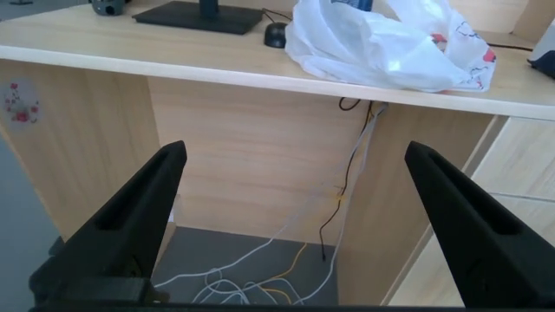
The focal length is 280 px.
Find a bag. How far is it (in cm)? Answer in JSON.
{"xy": [422, 53], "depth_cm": 26.3}
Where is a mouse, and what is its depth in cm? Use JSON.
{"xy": [274, 35], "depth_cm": 47.2}
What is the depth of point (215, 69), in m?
0.364
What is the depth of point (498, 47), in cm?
59.2
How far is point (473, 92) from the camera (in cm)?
36.3
